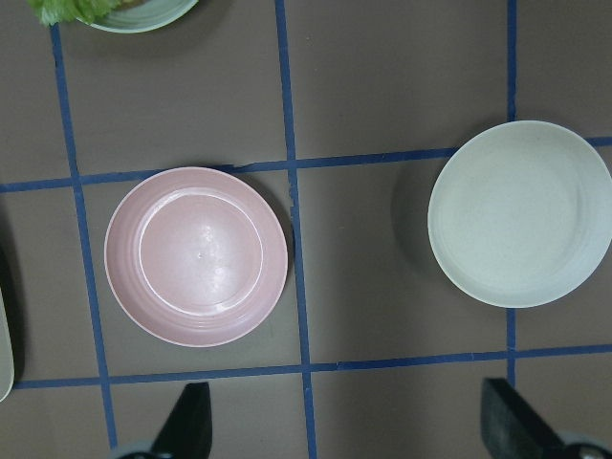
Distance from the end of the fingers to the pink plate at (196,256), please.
Measured from the fingertips, the pink plate at (196,256) is 37.5 centimetres away.

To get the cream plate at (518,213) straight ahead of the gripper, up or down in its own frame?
For pointing at the cream plate at (518,213), the required vertical shift in the gripper's frame is up.

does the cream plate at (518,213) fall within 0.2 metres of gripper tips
no

